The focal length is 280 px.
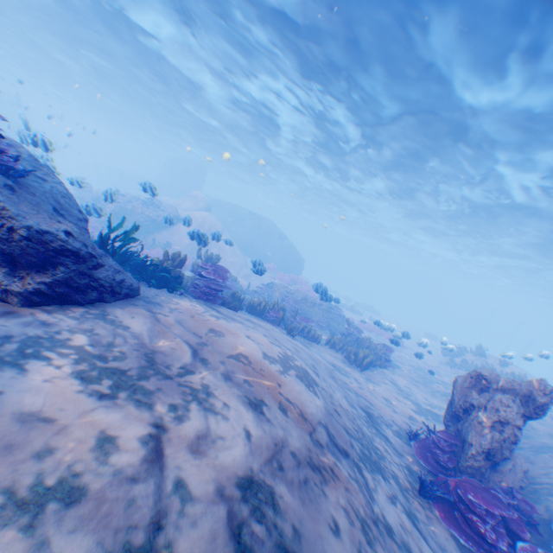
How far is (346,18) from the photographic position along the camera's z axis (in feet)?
35.1

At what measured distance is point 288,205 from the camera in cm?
5828

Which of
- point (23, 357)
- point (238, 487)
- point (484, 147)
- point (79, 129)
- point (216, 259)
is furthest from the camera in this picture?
point (79, 129)

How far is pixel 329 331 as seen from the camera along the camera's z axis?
1702 cm

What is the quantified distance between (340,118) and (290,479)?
64.8ft

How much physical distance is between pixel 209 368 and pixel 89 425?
1.65 meters

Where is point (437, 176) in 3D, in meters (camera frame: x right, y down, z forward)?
(11.76, -7.28, 20.17)

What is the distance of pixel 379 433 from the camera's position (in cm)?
676

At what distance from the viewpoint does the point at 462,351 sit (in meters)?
20.7

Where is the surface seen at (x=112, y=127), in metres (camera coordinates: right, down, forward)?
(-30.61, -27.86, 51.69)

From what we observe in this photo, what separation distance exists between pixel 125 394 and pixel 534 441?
1176cm

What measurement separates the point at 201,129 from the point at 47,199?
30270 mm

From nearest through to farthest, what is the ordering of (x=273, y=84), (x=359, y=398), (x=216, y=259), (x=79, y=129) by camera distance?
(x=359, y=398)
(x=216, y=259)
(x=273, y=84)
(x=79, y=129)

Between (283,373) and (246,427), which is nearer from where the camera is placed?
(246,427)

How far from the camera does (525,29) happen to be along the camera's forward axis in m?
8.64

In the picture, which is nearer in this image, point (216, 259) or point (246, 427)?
point (246, 427)

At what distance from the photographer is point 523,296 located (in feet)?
174

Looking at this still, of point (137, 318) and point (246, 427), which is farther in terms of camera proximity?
point (137, 318)

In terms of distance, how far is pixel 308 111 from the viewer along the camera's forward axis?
1842 centimetres

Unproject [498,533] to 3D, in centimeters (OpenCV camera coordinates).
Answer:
(376, 436, 469)

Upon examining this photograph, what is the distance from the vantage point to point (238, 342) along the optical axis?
202 inches

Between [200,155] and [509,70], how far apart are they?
42.4 metres

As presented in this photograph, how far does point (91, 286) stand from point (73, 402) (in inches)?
96.1
